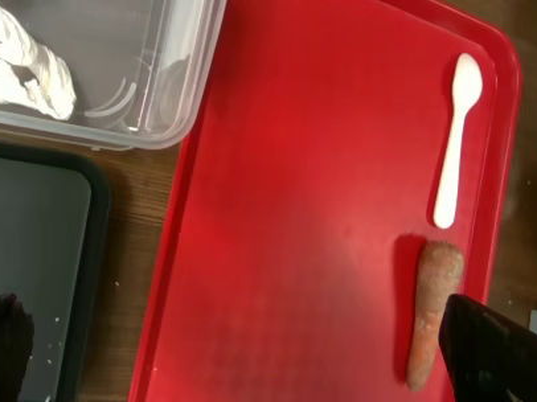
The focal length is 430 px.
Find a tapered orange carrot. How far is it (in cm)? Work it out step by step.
Location: (439, 263)
Endpoints: (429, 374), (443, 242)
Apparent span = √((443 - 429)² + (374 - 242)²) = 133 px
True span ≈ 11.3 cm
Depth = focal length · true span / apparent span = 430 · 11.3 / 133 = 36.5 cm
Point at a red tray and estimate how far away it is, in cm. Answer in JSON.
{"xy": [298, 225], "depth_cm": 33.1}
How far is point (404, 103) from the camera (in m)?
0.363
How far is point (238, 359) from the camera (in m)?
0.315
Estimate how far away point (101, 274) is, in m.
0.282
